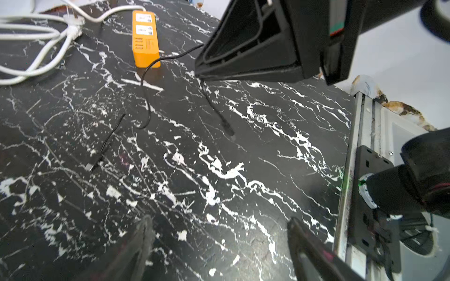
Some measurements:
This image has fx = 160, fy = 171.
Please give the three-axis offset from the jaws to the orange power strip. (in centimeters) 14.7 to the left / 9.2 up / 29.1 forward
